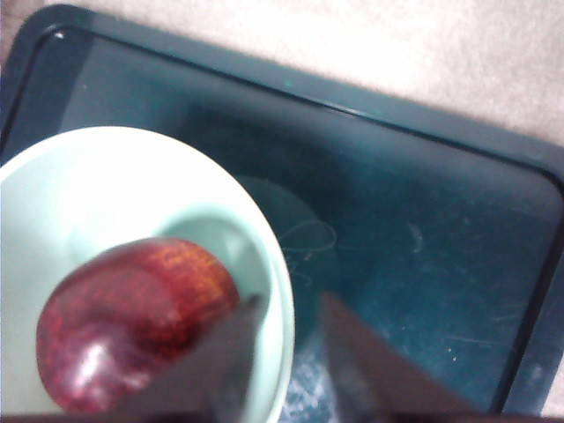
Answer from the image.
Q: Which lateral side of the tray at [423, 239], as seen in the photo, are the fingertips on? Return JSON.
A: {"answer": "left"}
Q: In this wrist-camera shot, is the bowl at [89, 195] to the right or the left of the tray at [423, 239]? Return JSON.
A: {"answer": "left"}
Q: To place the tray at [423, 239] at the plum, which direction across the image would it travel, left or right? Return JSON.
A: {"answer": "left"}
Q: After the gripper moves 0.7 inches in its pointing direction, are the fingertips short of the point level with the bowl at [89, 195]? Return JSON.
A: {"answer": true}
